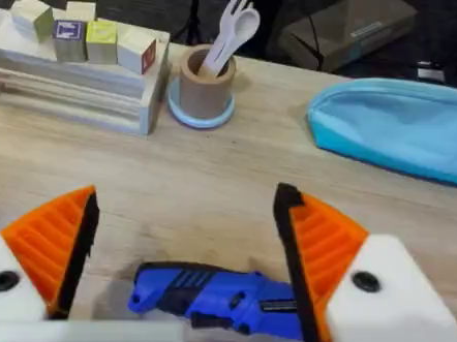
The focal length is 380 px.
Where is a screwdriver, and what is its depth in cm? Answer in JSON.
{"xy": [214, 298], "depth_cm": 30.9}
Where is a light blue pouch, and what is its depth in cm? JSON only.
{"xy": [405, 119], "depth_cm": 39.1}
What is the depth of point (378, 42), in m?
1.778
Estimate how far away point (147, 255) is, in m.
0.364
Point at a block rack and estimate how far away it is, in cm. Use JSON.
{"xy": [74, 62], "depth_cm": 40.0}
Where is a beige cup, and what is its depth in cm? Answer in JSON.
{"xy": [204, 85], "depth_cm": 38.4}
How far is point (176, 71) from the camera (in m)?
0.478
